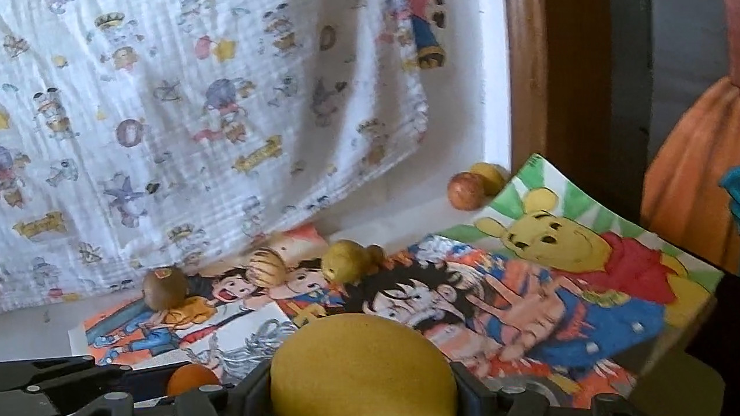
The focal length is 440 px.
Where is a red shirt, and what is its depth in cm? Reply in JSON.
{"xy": [635, 270], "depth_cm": 51.1}
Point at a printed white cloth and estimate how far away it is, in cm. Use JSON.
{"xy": [146, 65], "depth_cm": 43.2}
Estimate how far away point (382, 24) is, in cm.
56.6
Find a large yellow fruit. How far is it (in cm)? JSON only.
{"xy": [363, 394], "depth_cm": 10.6}
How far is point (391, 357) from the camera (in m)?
0.112
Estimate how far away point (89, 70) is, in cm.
40.4
